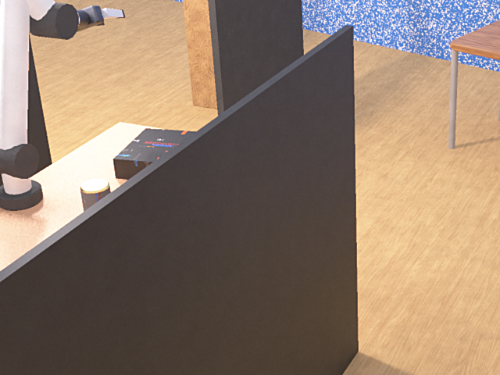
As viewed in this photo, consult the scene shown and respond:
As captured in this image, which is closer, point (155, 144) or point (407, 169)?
point (155, 144)

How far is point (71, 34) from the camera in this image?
218.4 centimetres

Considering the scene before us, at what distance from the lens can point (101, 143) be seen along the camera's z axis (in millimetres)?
2556

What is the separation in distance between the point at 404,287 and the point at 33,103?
1.294 meters

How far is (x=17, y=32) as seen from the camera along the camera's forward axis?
2116 mm

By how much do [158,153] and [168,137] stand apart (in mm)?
105

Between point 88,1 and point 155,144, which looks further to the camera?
point 88,1

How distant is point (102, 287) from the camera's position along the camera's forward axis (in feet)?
4.798

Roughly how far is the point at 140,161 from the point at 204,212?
0.620 meters

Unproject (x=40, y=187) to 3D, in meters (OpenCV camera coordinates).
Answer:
(-0.513, 0.001, 2.244)

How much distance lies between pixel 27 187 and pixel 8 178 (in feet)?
0.172

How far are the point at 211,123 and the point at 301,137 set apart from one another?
386 millimetres

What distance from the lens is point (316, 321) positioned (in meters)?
2.310

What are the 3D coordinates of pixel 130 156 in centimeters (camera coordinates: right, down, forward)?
(-30.2, -7.8, 232.1)

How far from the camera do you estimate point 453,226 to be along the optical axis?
3.255 meters

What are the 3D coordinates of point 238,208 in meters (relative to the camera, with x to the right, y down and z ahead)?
(-0.023, 0.041, 1.834)

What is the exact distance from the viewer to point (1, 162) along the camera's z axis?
7.127 feet

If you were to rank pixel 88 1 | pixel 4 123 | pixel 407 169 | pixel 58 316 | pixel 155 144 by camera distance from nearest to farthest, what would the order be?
1. pixel 58 316
2. pixel 4 123
3. pixel 155 144
4. pixel 407 169
5. pixel 88 1

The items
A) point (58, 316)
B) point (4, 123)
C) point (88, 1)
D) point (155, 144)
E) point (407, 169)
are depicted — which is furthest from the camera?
point (88, 1)

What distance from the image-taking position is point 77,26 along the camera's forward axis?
86.54 inches

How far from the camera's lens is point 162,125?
4.289 m

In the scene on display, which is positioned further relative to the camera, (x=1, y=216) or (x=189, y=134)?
(x=189, y=134)

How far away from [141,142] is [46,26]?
0.412m
